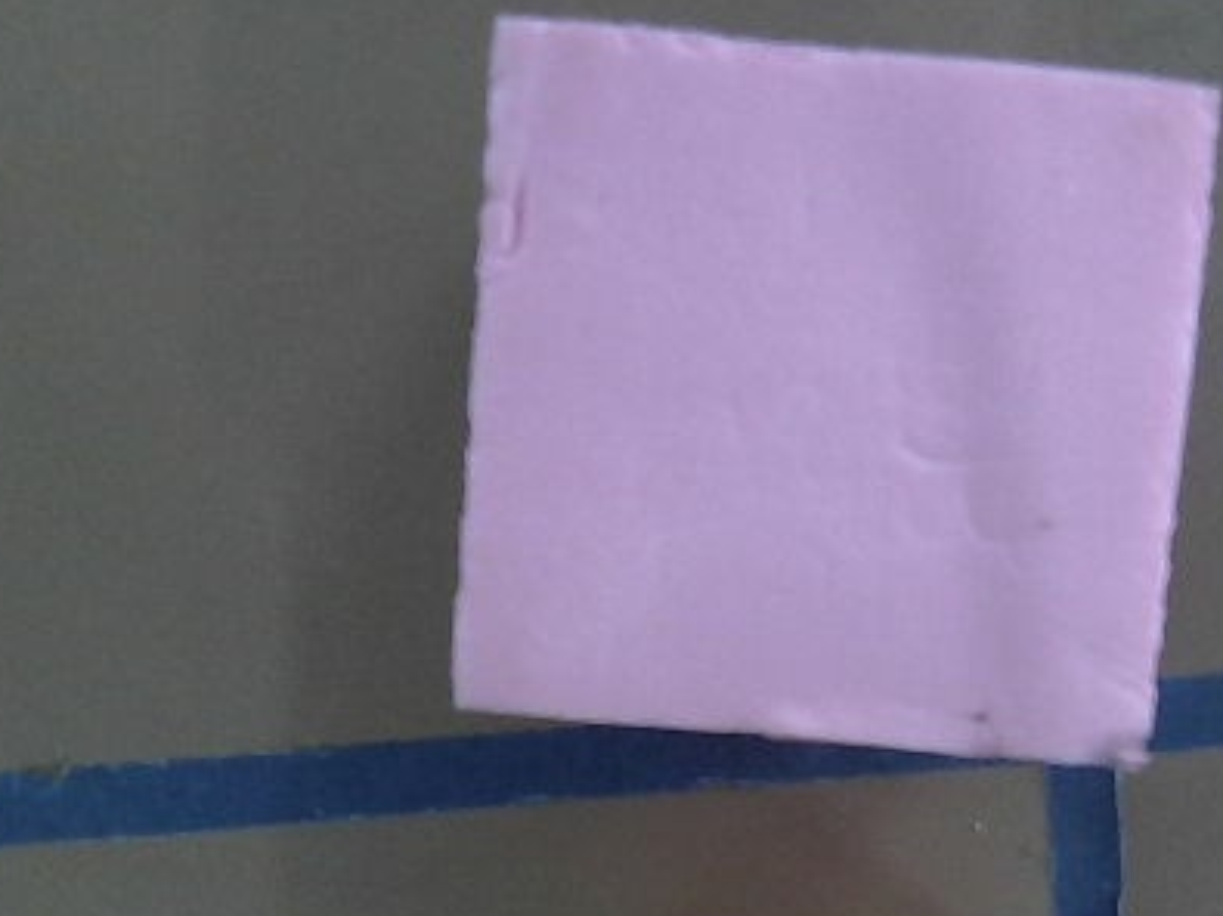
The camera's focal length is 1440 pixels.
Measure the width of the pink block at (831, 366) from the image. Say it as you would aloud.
sixty-one millimetres
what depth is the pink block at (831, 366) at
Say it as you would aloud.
one hundred twenty-two millimetres
